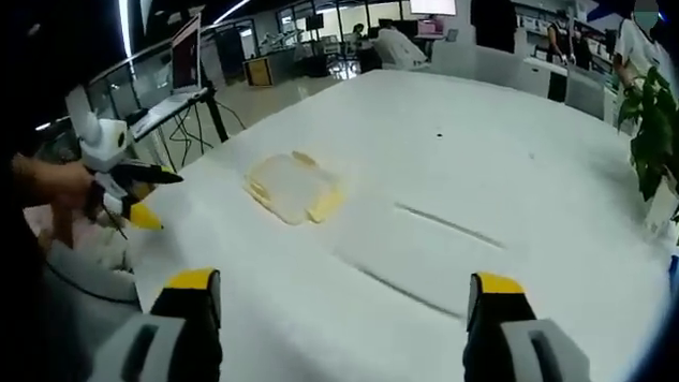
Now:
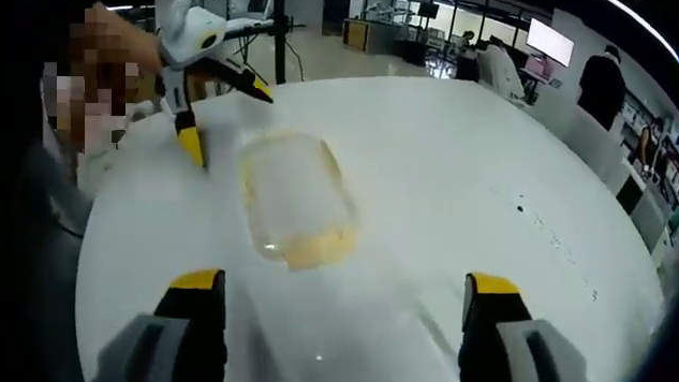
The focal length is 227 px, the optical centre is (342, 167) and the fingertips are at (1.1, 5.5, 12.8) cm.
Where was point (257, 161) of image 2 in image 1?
[261, 182]
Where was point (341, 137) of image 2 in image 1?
[304, 146]
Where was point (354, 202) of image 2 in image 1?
[335, 174]
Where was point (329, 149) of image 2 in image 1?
[301, 155]
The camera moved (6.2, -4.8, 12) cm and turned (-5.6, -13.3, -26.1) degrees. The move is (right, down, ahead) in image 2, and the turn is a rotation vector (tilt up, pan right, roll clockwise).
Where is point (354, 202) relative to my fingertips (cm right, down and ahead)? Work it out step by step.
In image 1: (335, 174)
Lens distortion: small
Without the rotation = (335, 174) rotated by (5.6, 13.3, 26.1) degrees = (389, 161)
Parallax in y = 161 − 202 = -41 px
Pixels from centre = 161 − 167 = -6 px
Depth = (focal length × move down − pixels from centre × move ahead) / parallax = (227 × (-4.8) − (-6) × 12) / (-41) = (-1089.6 − (-72)) / (-41) = -1017.6 / (-41) = 24.8 cm
Right of the camera = (x − centre x) × depth / focal length = (354 − 342) × 24.8 / 227 = 1.3 cm
Down from the camera = (y − centre y) × depth / focal length = (202 − 167) × 24.8 / 227 = 3.8 cm
Offset = (right, down, depth) − fingertips = (1.3, 3.8, 24.8) − (1.1, 5.5, 12.8) = (0.2, -1.7, 12.0) cm
Between the fingers? no
